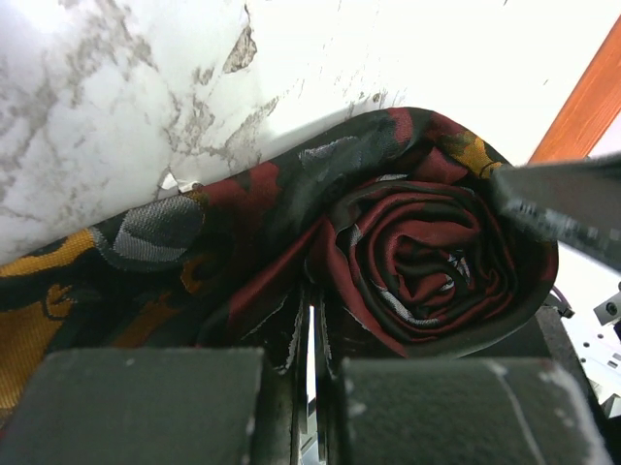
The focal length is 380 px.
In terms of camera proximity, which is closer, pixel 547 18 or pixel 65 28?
pixel 65 28

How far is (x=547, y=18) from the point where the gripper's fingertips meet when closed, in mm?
189

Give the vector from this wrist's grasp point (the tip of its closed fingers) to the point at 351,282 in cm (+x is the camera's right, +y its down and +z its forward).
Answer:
(1.2, -0.5, -4.1)

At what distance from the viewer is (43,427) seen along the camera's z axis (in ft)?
0.10

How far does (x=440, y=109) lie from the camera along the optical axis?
16.1 centimetres

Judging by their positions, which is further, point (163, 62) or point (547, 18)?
point (547, 18)

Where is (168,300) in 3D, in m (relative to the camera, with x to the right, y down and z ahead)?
(-0.031, 0.014, 0.081)

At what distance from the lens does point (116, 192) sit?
0.225 ft

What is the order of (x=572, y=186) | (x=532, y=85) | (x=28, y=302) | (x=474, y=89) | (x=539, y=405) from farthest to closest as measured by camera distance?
1. (x=532, y=85)
2. (x=474, y=89)
3. (x=572, y=186)
4. (x=28, y=302)
5. (x=539, y=405)

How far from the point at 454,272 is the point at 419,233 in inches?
0.69

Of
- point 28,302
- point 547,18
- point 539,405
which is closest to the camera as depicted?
point 539,405

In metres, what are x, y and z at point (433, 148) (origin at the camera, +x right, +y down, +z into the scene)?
(0.040, -0.029, 0.129)

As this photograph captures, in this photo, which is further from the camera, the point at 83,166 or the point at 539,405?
the point at 83,166

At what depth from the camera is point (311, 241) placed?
0.11m

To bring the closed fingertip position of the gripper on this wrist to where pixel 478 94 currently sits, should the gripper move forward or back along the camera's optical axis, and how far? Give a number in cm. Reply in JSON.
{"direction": "forward", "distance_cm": 3.7}

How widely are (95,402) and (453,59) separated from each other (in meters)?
0.15

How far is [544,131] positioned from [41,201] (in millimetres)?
495

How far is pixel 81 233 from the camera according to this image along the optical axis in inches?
2.58

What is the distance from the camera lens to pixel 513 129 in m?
0.30

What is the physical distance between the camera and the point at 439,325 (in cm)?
11.4

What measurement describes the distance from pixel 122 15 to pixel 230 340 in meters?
0.07

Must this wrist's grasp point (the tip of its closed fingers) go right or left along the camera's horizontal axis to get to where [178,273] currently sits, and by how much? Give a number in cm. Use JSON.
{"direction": "left", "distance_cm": 2.7}

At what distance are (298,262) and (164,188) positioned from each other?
4.4cm

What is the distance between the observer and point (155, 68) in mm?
61

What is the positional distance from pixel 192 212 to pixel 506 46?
17.5cm

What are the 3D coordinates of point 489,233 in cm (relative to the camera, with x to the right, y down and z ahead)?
(5.7, 0.0, 12.4)

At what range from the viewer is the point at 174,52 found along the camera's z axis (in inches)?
2.43
